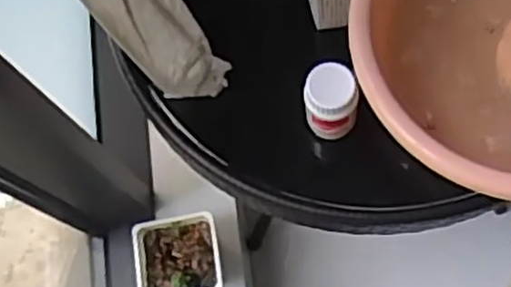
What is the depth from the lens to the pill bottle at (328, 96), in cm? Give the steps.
Edge pixels: (329, 61), (329, 140)
True size across the view ≈ 7.0 cm
Apparent size = 140 − 61 = 79 px
Focal length ≈ 700 px
Distance = focal length × true size ÷ apparent size = 700 × 7.0 ÷ 79 = 62.0 cm
